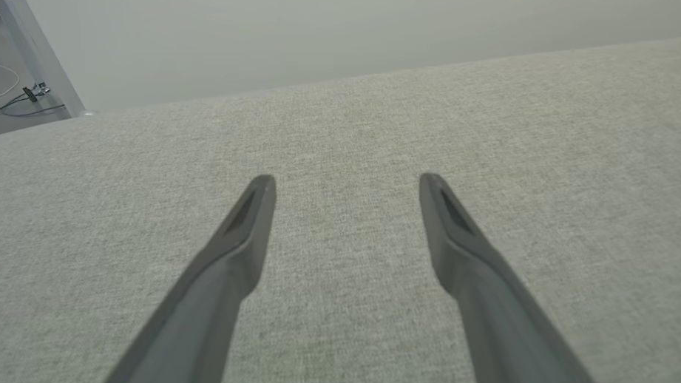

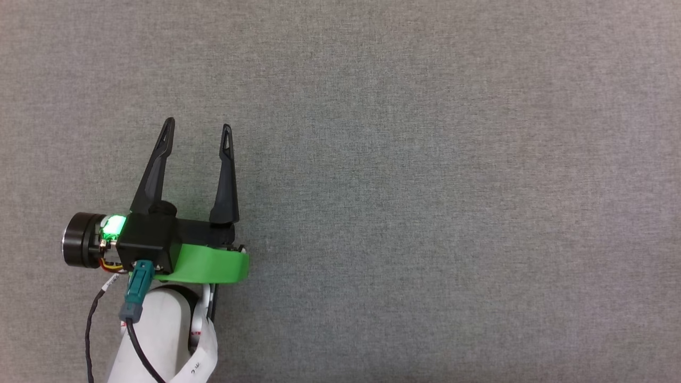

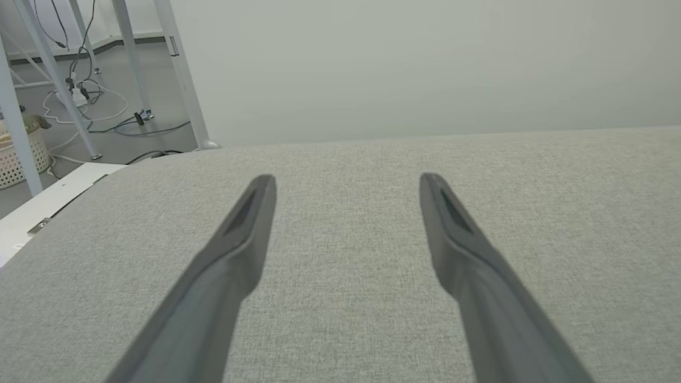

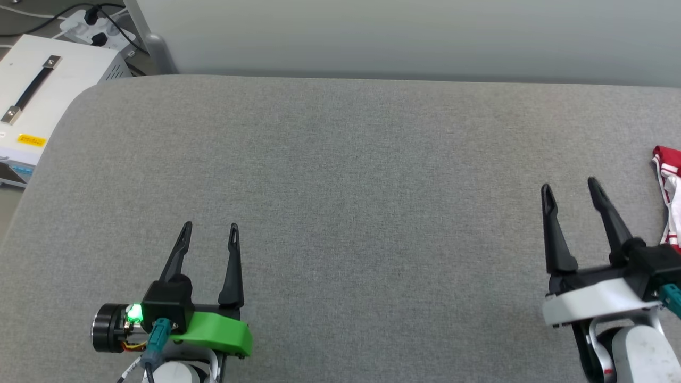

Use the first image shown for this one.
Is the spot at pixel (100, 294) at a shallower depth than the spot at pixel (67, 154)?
Yes

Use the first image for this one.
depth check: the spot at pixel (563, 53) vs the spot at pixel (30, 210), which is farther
The spot at pixel (563, 53) sits farther back.

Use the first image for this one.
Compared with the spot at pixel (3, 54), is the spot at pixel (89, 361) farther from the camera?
No

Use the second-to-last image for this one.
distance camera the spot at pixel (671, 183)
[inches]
About 12.8 inches.

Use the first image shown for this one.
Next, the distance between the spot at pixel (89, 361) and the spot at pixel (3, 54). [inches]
Roughly 90.2 inches.

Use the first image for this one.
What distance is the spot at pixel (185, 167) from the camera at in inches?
Somewhere near 8.4 inches.

